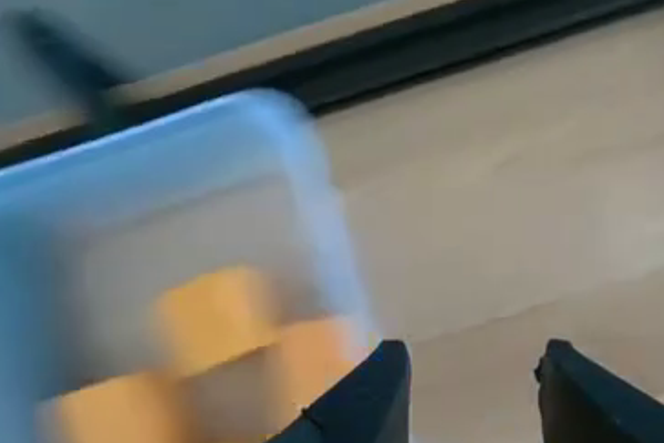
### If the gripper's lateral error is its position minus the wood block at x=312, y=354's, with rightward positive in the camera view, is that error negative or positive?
positive

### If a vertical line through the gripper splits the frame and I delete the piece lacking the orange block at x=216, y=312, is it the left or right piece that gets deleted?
right

